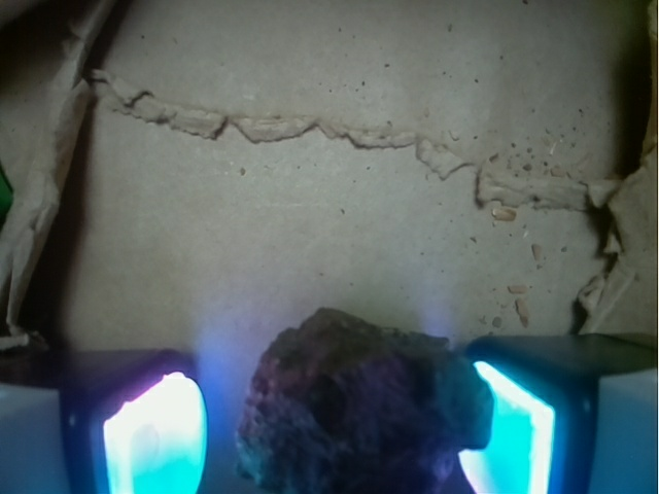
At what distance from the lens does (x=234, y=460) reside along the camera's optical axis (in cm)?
6.3

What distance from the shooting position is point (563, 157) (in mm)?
63

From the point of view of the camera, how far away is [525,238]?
0.210 feet

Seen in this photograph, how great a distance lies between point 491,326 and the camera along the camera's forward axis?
64 mm

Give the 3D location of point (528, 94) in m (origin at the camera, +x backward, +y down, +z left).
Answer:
(-0.063, -0.031, -0.042)

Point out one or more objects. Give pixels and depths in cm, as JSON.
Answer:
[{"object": "torn paper ridge", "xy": [307, 126], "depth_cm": 6.3}, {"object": "rock", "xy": [361, 407], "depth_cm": 3.9}]

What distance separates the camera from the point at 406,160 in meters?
0.064

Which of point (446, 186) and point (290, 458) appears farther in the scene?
point (446, 186)

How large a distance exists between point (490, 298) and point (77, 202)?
8.1 centimetres

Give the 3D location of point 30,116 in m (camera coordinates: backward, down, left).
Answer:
(-0.061, -0.026, 0.055)

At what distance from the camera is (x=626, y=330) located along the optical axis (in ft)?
0.202

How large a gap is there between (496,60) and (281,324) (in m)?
0.066

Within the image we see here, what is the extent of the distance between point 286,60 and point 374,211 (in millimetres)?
33

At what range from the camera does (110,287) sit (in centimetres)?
6.3

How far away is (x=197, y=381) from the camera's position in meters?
0.064

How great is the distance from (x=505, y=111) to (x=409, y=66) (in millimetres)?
21

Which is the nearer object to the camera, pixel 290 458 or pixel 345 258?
pixel 290 458
